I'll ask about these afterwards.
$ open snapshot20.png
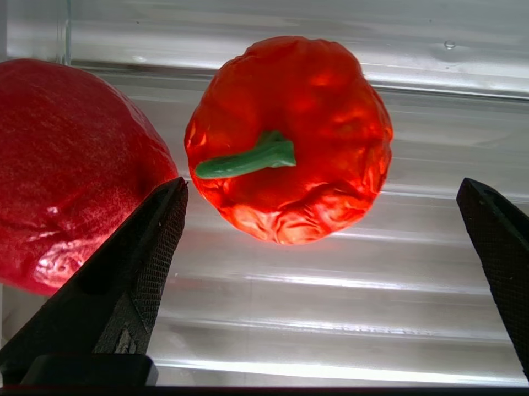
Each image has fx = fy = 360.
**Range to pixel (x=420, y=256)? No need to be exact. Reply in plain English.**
In camera coordinates, pixel (x=420, y=256) has a depth of 0.18 m.

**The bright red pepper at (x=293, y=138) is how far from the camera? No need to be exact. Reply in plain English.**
In this image, the depth of the bright red pepper at (x=293, y=138) is roughly 0.10 m.

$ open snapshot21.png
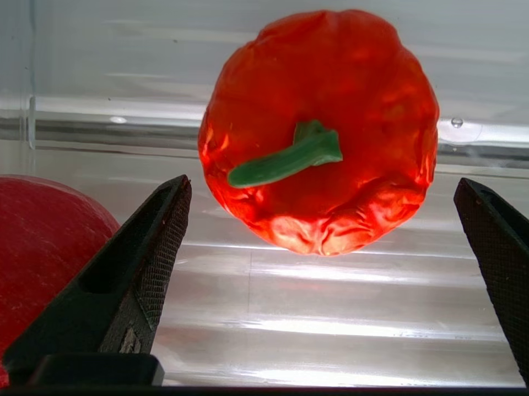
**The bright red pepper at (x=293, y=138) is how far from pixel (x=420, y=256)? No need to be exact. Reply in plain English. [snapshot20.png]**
The 3D distance between pixel (x=420, y=256) and the bright red pepper at (x=293, y=138) comes to 0.12 m.

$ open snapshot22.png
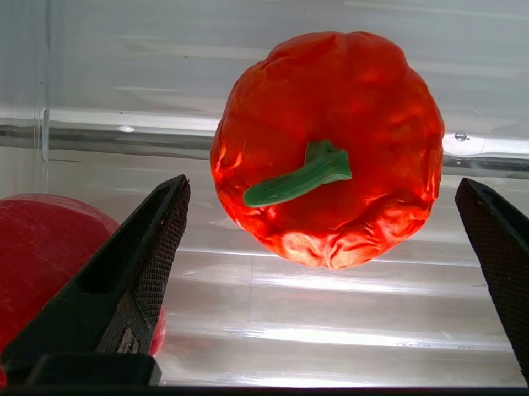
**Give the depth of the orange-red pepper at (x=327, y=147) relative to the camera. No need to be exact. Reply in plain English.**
Relative to the camera, the orange-red pepper at (x=327, y=147) sits at a depth of 0.10 m.

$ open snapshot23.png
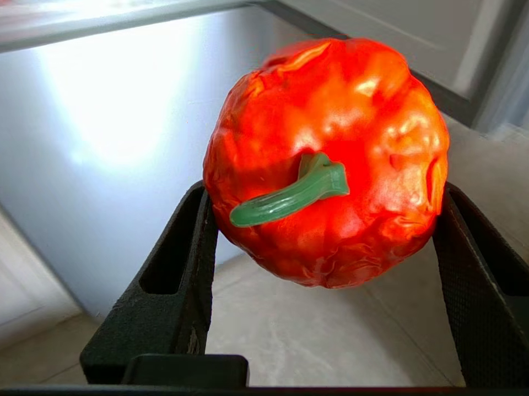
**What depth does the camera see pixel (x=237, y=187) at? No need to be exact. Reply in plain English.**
In this image, the depth of pixel (x=237, y=187) is roughly 0.09 m.

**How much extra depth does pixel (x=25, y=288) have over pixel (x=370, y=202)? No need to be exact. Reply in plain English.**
Taking pixel (x=370, y=202) as the reference, pixel (x=25, y=288) is farther away by 0.87 m.

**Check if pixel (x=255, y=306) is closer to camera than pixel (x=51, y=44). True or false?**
false

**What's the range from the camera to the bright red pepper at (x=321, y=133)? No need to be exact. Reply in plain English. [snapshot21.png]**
The bright red pepper at (x=321, y=133) has a depth from the camera of 0.09 m.

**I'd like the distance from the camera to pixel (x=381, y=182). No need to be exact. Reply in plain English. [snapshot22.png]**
Along the camera's viewing axis, pixel (x=381, y=182) is 0.10 m out.

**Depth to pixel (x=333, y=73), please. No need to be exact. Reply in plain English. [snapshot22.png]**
The distance from the camera to pixel (x=333, y=73) is 0.10 m.

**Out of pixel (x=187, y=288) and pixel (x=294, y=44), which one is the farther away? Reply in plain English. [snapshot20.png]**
Comparing pixel (x=294, y=44) and pixel (x=187, y=288), the more distant object is pixel (x=187, y=288).

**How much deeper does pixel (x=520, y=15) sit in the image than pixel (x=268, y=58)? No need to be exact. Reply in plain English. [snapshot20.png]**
Relative to pixel (x=268, y=58), pixel (x=520, y=15) is further back by 0.06 m.

